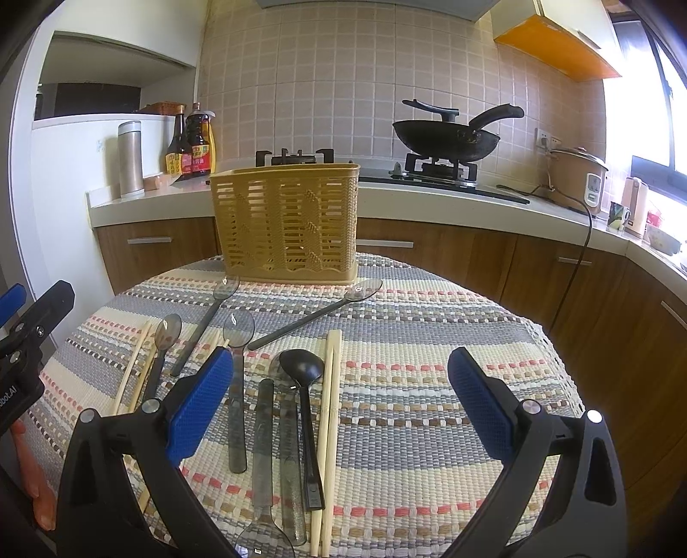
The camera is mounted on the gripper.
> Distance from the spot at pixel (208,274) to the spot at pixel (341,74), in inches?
Approx. 34.4 inches.
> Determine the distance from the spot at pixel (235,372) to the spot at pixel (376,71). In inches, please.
Approx. 40.7 inches.
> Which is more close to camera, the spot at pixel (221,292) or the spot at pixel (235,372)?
The spot at pixel (235,372).
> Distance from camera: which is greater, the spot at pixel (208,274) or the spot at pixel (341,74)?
The spot at pixel (341,74).
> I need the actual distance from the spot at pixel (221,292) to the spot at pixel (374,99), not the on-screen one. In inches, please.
Approx. 34.7 inches.
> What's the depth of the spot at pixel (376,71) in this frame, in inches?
Approx. 29.5 inches.
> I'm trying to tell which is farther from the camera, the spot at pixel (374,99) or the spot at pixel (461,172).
The spot at pixel (374,99).
